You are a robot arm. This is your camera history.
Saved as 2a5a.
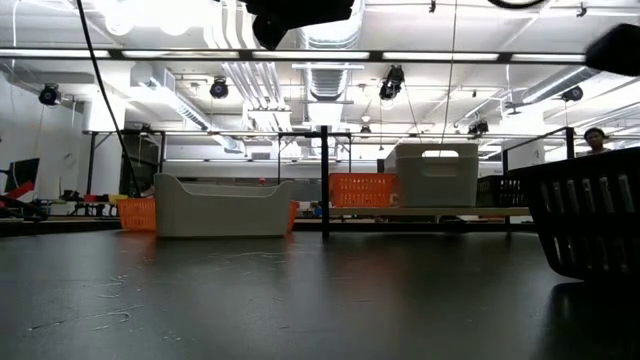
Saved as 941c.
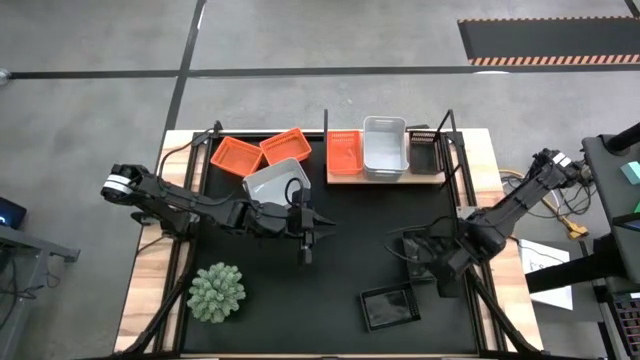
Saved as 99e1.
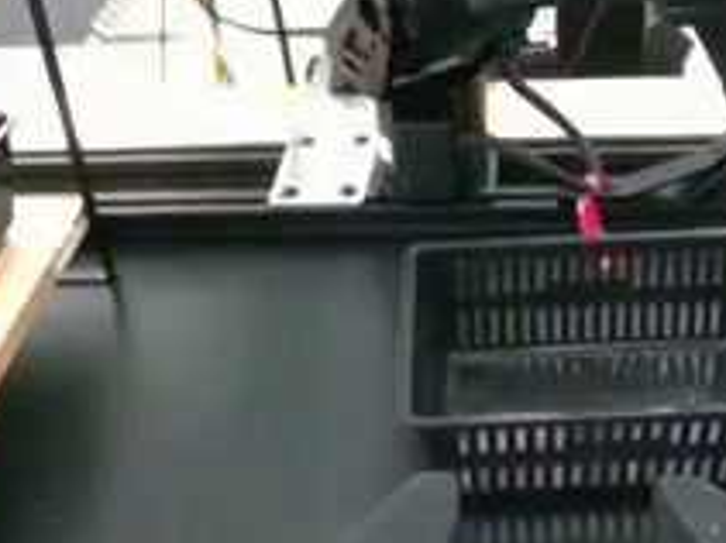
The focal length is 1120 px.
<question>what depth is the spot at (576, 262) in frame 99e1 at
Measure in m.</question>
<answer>Somewhere near 0.474 m.</answer>
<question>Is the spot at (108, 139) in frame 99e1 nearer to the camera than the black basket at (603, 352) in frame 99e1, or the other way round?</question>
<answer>The nearer one is the black basket at (603, 352) in frame 99e1.</answer>
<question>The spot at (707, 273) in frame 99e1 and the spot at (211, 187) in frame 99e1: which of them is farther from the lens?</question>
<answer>Probably the spot at (211, 187) in frame 99e1.</answer>
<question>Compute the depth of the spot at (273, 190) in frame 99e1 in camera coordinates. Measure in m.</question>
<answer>I'd say 0.583 m.</answer>
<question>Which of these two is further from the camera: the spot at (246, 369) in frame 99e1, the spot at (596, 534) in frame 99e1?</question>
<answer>I think the spot at (246, 369) in frame 99e1.</answer>
